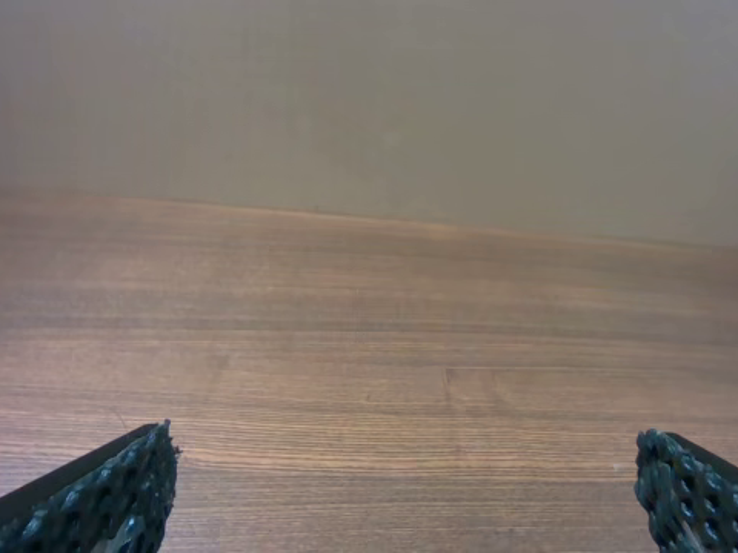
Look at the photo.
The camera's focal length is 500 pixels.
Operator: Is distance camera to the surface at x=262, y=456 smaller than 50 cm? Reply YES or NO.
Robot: YES
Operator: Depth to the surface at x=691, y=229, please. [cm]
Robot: The depth is 63.6 cm.
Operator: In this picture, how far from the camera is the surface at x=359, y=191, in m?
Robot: I'd say 0.616 m.
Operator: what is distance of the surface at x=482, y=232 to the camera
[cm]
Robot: I'd estimate 62.0 cm.
